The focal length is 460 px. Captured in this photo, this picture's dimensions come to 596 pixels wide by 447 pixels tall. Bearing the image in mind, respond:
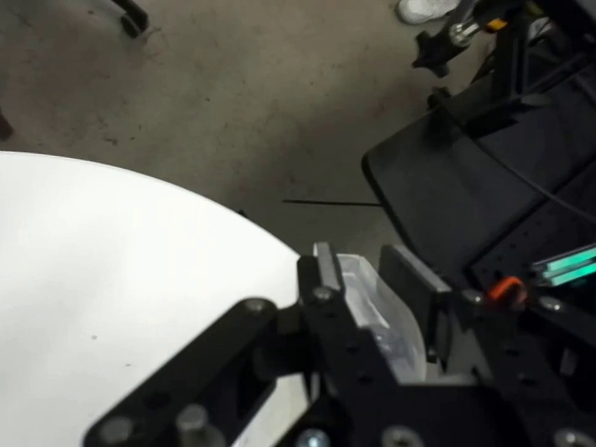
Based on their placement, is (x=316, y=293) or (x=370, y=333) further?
(x=316, y=293)

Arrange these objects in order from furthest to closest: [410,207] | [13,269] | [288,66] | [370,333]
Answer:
[288,66], [410,207], [13,269], [370,333]

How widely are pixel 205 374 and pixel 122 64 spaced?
1.353m

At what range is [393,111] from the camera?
159.5 cm

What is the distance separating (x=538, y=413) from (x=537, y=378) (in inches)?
0.54

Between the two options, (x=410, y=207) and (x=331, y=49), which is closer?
(x=410, y=207)

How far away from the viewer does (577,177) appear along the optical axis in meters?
0.563

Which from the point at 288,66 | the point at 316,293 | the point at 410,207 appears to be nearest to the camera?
the point at 316,293

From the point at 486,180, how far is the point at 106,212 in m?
0.416

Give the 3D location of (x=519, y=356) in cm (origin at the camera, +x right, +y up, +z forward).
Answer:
(4.6, -2.8, 9.8)

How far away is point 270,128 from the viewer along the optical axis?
1411 mm

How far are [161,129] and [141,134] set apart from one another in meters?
0.058

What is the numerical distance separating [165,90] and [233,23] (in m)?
0.325

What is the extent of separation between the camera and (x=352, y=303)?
151 mm

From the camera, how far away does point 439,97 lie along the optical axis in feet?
1.783

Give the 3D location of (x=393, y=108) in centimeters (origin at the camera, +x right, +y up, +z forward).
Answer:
(33.0, 39.7, 159.7)

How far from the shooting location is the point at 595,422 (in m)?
0.079

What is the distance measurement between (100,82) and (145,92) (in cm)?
12.1

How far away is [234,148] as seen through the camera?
1.355 m

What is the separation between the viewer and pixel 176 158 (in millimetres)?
1279

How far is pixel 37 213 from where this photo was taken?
1.322 ft

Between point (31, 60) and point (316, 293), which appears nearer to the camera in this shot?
point (316, 293)

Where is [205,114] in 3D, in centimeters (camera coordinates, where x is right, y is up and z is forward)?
(-27.3, 32.2, 133.7)
